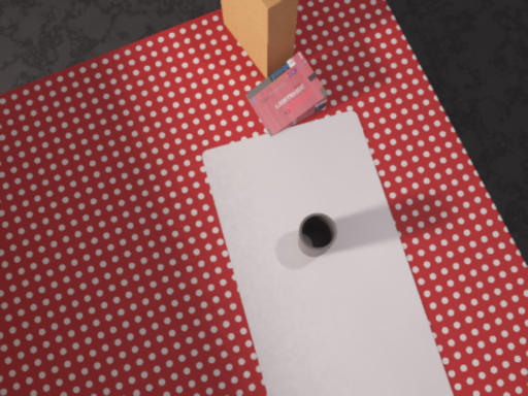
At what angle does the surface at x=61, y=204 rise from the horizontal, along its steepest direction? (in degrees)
0°
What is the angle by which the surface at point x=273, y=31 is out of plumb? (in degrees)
0°
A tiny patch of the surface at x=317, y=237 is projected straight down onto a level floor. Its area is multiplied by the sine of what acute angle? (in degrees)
90°
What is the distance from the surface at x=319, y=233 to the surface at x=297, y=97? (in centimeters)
21.3cm
